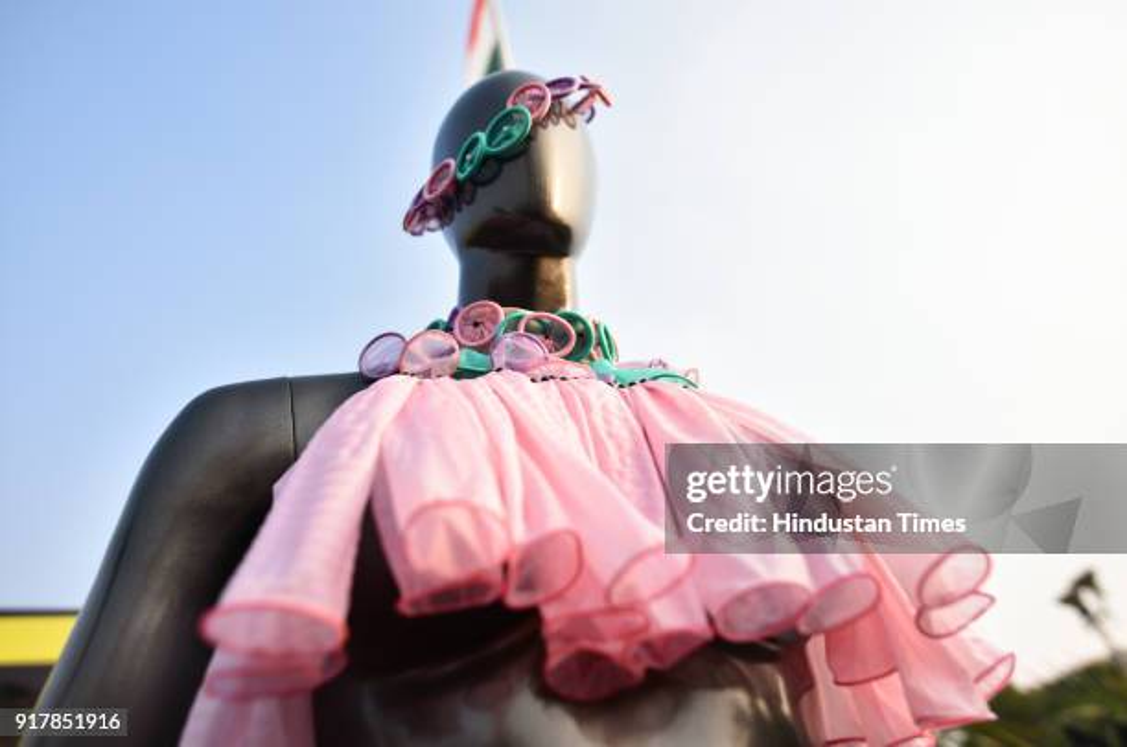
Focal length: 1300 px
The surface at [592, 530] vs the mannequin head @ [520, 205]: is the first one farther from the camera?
No.
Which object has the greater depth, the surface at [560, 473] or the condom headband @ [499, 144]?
I think the condom headband @ [499, 144].
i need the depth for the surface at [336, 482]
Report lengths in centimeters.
Its depth is about 83.6 cm.
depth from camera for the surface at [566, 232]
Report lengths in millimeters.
It's about 1257 mm away.
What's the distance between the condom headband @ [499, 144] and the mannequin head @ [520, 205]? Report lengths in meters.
I get 0.063 m.
